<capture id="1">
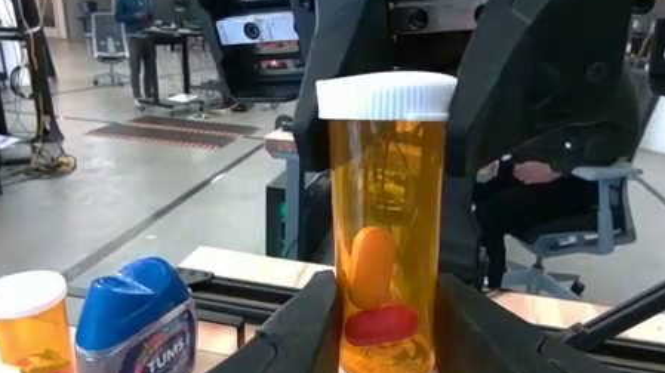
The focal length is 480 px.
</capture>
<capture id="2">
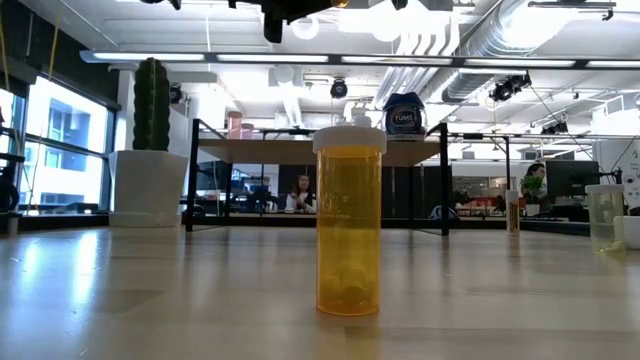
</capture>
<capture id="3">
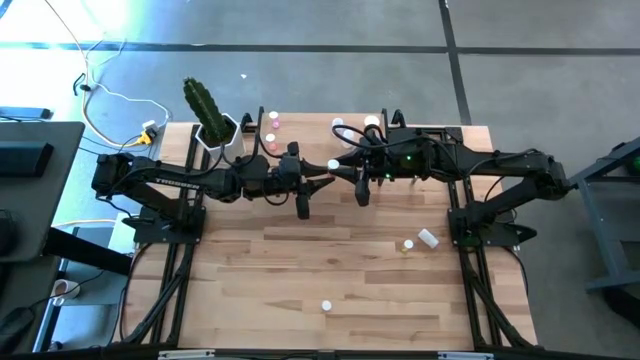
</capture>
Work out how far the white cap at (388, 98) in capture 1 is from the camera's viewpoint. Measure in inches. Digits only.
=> 3.4
